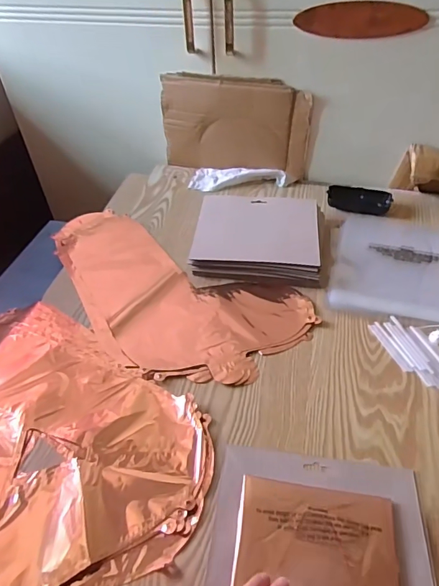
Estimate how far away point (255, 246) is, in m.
0.665
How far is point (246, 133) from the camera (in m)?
0.789
